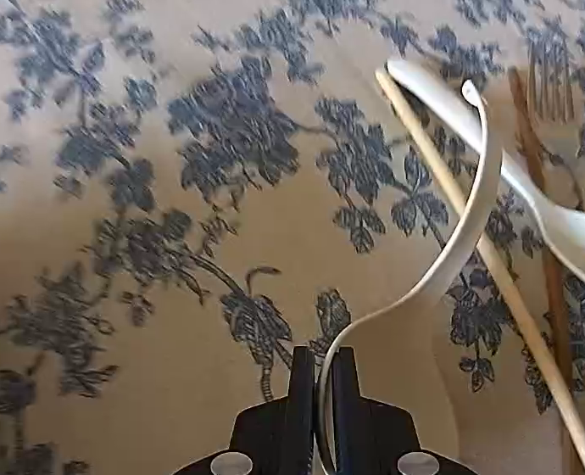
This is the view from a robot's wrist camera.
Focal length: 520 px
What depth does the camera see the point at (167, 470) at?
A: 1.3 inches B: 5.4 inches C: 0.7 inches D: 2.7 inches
B: 5.4 inches
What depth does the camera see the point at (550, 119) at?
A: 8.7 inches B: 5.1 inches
A: 8.7 inches
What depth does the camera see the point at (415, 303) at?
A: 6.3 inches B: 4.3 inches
A: 6.3 inches
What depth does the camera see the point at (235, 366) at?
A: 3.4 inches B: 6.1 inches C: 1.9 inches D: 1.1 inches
B: 6.1 inches
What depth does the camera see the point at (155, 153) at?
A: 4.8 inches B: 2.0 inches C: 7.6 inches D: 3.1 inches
C: 7.6 inches
